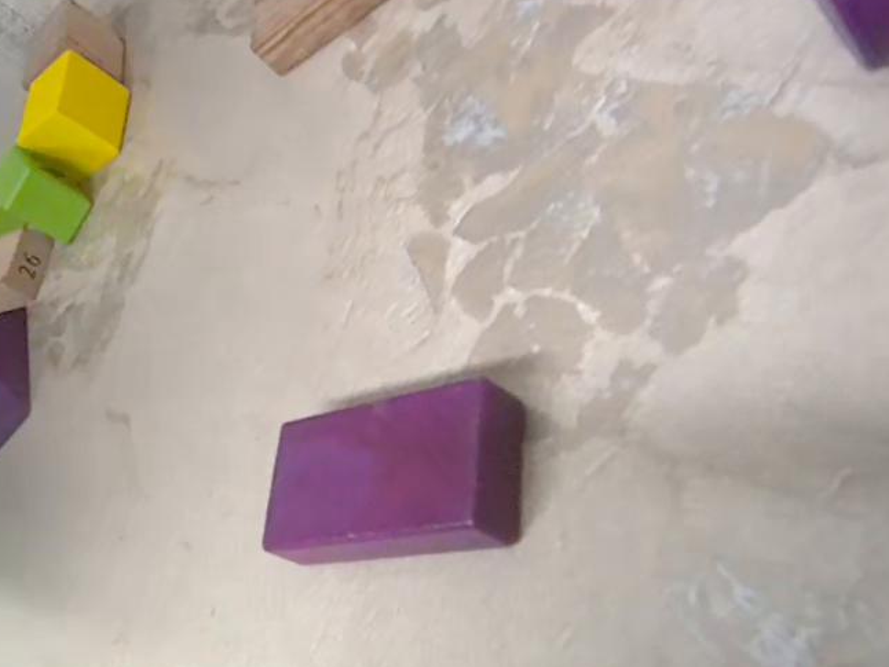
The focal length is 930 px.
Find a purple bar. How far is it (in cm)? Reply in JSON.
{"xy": [398, 476], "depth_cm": 18.9}
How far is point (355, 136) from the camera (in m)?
0.267
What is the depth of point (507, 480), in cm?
18.2
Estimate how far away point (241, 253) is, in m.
0.285
